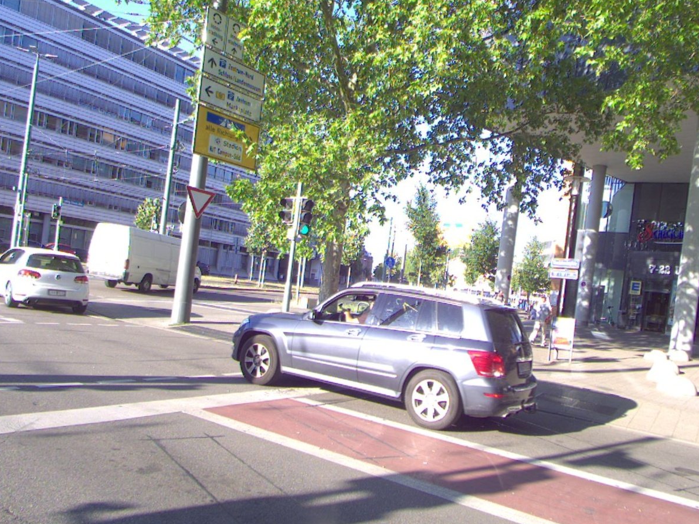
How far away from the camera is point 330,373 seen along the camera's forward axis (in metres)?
7.67

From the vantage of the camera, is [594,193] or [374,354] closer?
[374,354]

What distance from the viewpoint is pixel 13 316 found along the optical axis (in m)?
12.7

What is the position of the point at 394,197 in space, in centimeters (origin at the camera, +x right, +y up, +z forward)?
(125, 168, 1592)

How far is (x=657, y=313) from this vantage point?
3705 centimetres

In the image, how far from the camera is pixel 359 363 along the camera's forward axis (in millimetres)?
7404

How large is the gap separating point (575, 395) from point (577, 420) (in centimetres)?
163

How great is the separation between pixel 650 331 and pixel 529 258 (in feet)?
59.5

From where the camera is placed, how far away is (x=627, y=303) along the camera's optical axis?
34.8 meters

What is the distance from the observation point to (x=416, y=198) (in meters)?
38.8

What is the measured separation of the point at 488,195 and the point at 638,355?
8851 millimetres

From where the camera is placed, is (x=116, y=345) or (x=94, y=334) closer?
(x=116, y=345)

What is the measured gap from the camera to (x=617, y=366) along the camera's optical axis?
55.8 ft

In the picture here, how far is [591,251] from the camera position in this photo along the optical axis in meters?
34.5

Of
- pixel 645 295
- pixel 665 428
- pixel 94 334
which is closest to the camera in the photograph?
pixel 665 428

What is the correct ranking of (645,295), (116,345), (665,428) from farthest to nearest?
1. (645,295)
2. (116,345)
3. (665,428)

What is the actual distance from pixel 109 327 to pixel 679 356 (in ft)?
63.4

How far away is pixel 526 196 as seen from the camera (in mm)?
20057

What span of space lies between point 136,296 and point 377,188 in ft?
40.5

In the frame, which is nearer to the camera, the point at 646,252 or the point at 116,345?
the point at 116,345

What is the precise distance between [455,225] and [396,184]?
3503 cm

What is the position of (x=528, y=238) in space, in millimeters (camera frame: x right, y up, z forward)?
(16616, 2036, 53231)

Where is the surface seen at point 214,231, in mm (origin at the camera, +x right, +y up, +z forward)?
(-17972, 3860, 78699)
